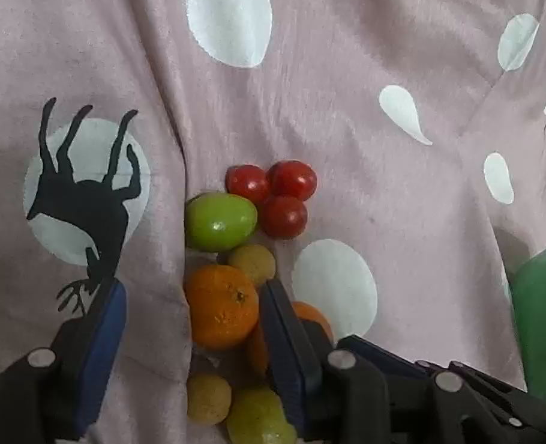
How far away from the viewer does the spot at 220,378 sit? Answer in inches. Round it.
about 7 in
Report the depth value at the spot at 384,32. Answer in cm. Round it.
about 27 cm
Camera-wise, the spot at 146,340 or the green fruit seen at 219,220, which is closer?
the spot at 146,340
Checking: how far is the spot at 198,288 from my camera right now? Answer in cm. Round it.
about 18 cm
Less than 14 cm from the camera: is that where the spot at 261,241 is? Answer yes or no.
no
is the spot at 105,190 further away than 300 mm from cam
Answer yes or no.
no
